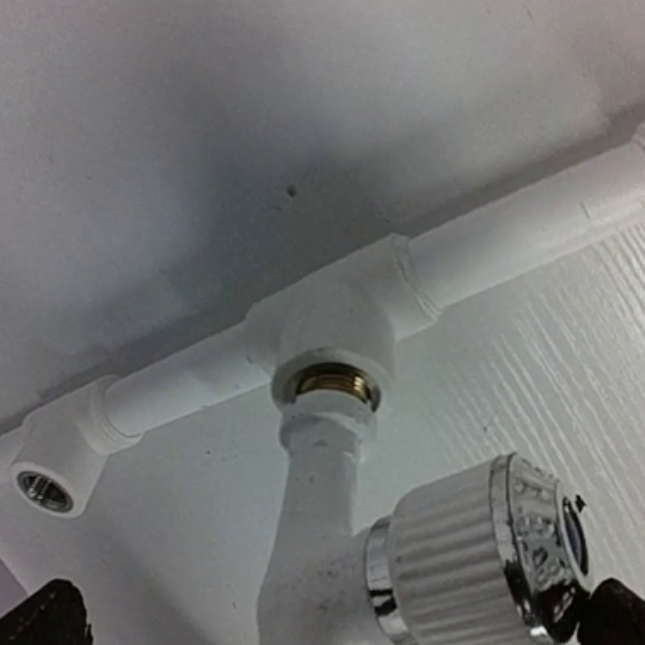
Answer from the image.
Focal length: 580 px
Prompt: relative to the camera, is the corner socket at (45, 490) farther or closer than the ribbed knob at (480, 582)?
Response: farther

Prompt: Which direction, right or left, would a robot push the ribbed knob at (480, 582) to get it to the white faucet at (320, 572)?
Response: left

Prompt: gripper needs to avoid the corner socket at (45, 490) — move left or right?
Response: right

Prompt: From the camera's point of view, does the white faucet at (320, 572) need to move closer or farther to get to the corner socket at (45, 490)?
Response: farther

